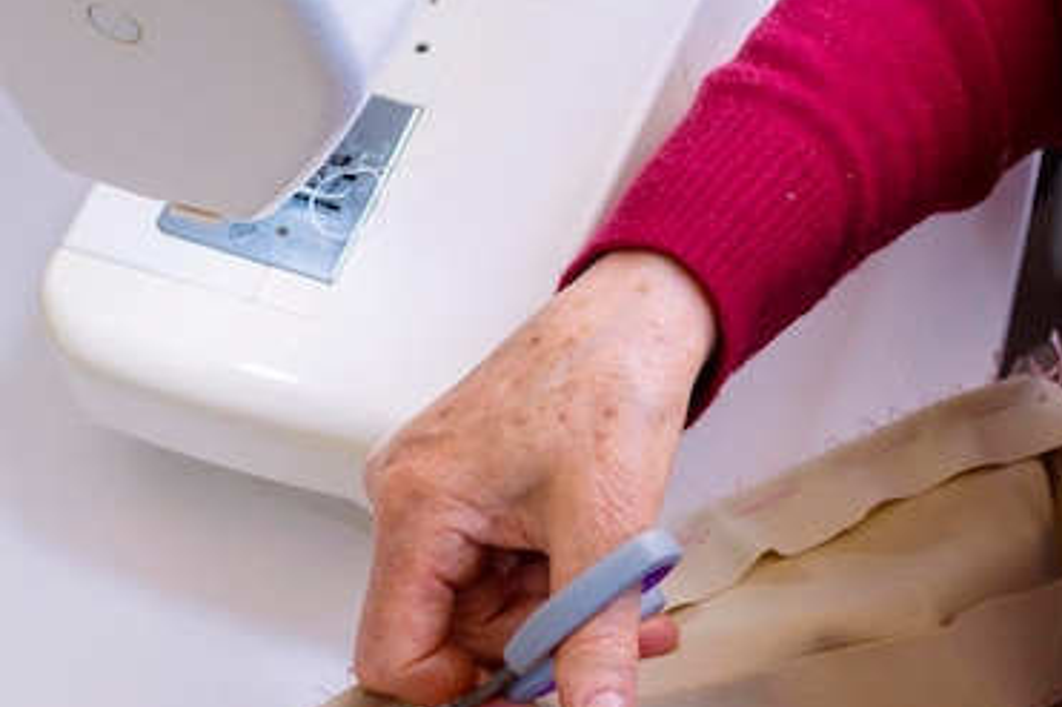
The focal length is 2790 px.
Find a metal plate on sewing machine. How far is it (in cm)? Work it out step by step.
Position in the image: (316, 201)
Edges: (227, 253), (419, 110)
Span in the image = sqrt((419 - 227)**2 + (253 - 110)**2) = 239 px
Physical span ~ 7.0 cm
Distance = focal length * physical span / span in the image = 2790 * 7.0 / 239 = 81.7 cm
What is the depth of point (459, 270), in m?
0.81
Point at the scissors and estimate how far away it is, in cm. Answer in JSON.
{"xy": [508, 679], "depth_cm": 68.3}
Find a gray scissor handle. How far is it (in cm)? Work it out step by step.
Position in the image: (588, 605)
Edges: (505, 688), (674, 536)
Span in the image = sqrt((674 - 505)**2 + (688 - 536)**2) = 227 px
Physical span ~ 5.3 cm
Distance = focal length * physical span / span in the image = 2790 * 5.3 / 227 = 65.1 cm
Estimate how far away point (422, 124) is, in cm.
83.4
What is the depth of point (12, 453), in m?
0.86
